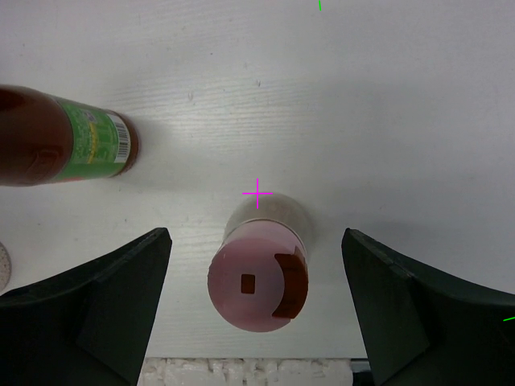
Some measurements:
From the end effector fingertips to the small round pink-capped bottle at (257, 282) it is two centimetres.
